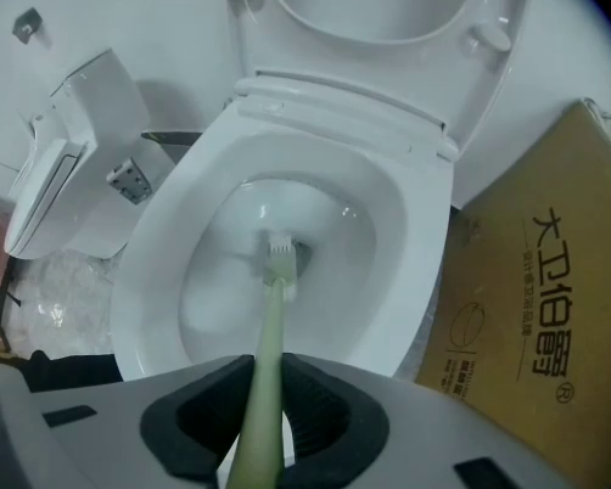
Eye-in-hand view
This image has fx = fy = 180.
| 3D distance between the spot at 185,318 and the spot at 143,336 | 4.1 inches |
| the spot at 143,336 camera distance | 5.2 inches |
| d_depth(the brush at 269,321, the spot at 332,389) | 2.5 inches |
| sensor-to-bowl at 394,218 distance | 8.7 inches |
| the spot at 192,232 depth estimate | 8.8 inches |
